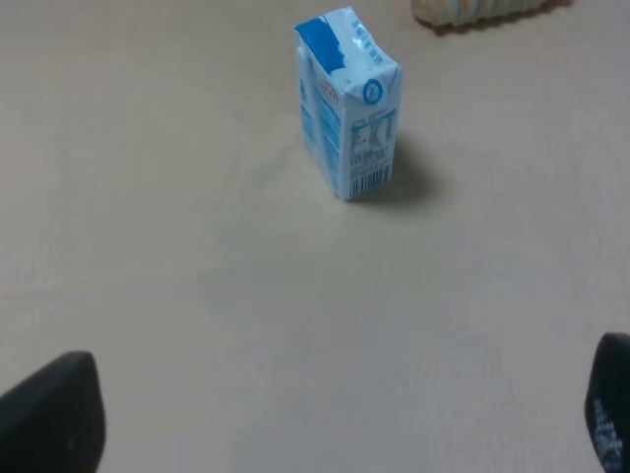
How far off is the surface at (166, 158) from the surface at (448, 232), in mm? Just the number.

208

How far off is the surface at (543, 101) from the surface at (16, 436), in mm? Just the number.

457

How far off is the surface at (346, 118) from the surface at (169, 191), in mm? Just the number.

147

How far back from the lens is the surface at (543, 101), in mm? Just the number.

468

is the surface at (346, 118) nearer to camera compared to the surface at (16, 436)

no

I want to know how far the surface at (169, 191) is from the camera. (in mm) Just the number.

419

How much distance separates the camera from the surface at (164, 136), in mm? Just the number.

445

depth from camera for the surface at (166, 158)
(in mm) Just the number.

435

